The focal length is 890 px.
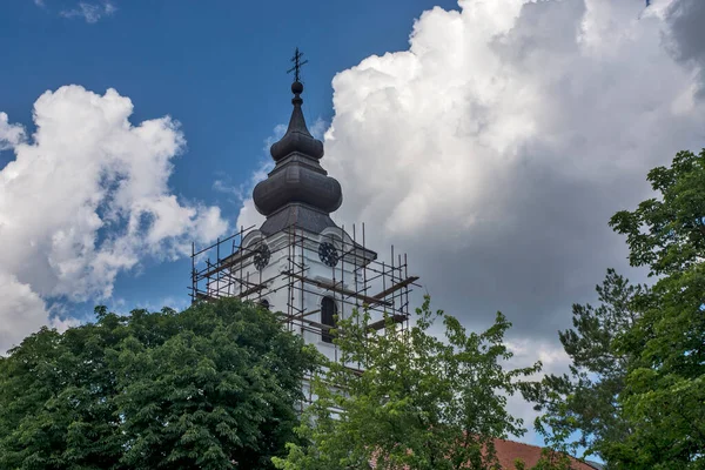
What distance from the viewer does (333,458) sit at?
18375mm

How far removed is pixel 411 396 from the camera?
1838 cm

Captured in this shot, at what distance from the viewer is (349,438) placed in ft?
59.7

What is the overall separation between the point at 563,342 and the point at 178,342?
13.6 m

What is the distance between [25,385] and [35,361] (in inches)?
30.2

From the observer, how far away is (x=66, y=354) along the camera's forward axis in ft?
82.2

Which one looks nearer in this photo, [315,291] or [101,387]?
[101,387]

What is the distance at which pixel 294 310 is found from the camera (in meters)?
36.5

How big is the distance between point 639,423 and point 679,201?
15.2 feet

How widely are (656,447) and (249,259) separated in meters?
25.6

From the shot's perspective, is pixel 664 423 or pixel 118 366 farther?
pixel 118 366

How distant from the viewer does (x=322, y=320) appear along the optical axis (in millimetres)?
37531

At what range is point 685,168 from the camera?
2048cm

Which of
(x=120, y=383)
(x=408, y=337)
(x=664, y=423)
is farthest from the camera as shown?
(x=120, y=383)

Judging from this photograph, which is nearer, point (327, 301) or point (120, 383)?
point (120, 383)

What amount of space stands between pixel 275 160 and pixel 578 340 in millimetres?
19528

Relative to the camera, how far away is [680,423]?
1584cm

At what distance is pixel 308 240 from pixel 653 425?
23265 mm

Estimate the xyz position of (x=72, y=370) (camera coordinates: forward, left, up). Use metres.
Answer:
(25.31, 7.95, -3.85)

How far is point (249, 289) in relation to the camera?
38406 mm

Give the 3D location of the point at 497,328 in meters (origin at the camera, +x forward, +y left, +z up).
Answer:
(19.47, -3.17, -2.04)

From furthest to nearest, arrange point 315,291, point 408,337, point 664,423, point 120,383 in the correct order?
point 315,291
point 120,383
point 408,337
point 664,423

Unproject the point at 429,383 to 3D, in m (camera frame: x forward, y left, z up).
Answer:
(18.03, -1.56, -3.00)
